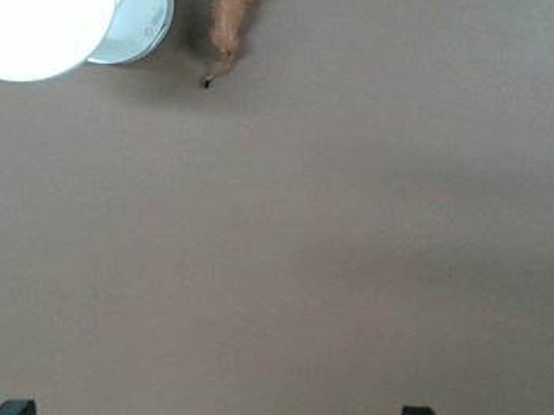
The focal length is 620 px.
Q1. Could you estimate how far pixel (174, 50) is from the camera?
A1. 59.5 cm

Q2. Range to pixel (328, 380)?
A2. 67.1 cm

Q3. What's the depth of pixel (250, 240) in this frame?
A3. 63.6 cm

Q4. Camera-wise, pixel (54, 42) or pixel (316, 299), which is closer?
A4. pixel (54, 42)

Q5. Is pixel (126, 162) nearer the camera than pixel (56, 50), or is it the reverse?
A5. pixel (56, 50)

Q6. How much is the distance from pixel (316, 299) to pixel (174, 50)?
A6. 29.2 cm

